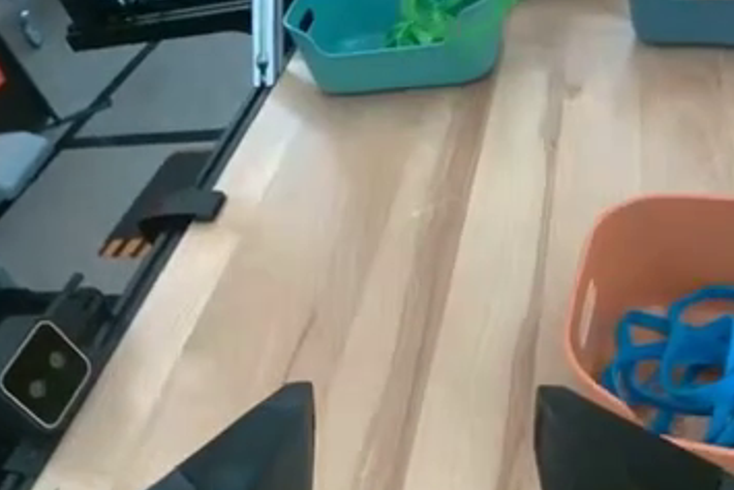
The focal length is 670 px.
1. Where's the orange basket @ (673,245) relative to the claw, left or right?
right
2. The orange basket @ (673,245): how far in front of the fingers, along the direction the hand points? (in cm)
around 17.5 centimeters
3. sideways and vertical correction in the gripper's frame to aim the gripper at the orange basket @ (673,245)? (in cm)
right by 11.9 centimeters; down by 2.3 centimeters
